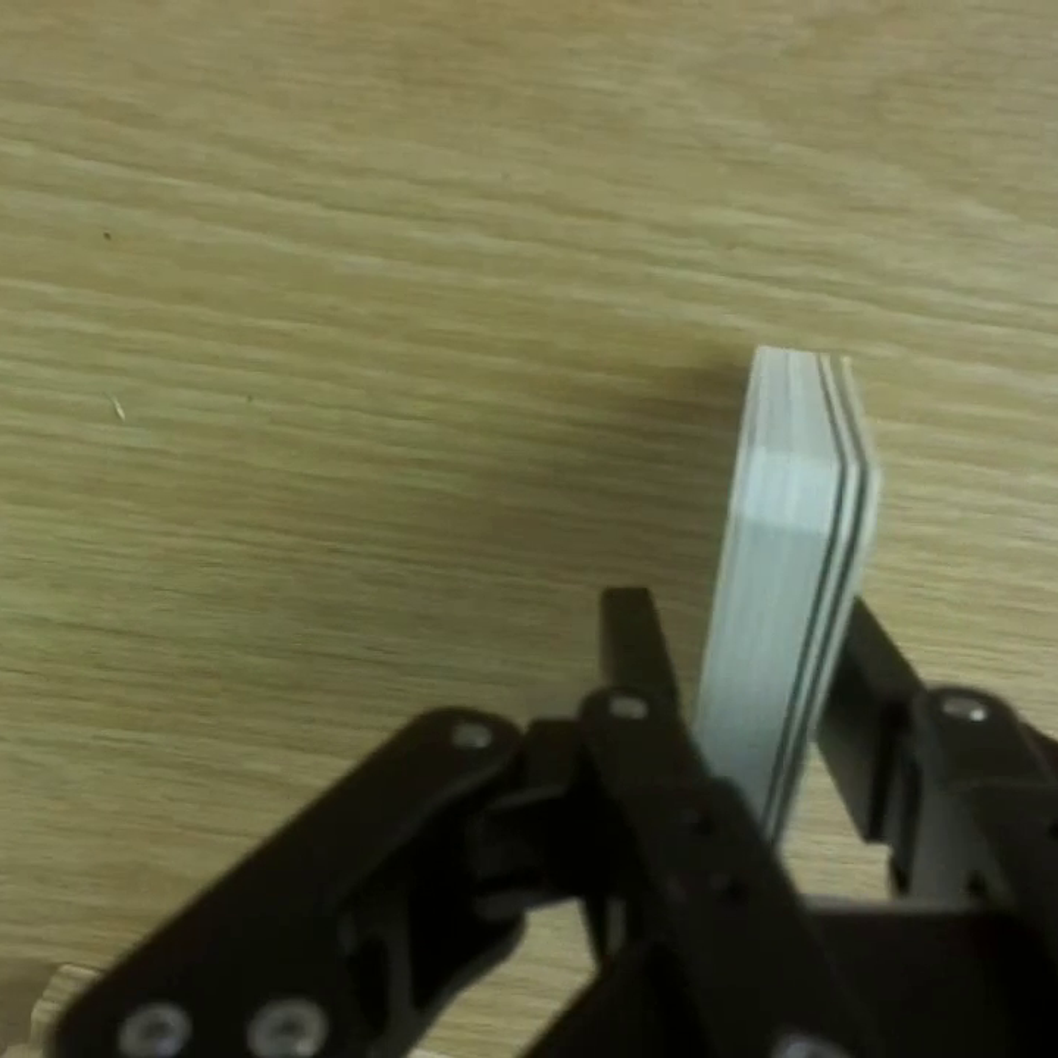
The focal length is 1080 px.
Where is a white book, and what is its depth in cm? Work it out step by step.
Position in the image: (805, 482)
Edges: (718, 584), (851, 606)
Apparent size = √((851 - 718)² + (606 - 584)²) = 135 px
Real size ≈ 1.7 cm
Distance from the camera = focal length × real size / apparent size = 1080 × 1.7 / 135 = 13.6 cm
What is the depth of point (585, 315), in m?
0.215
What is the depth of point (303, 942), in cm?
8.9
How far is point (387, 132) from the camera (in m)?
0.204
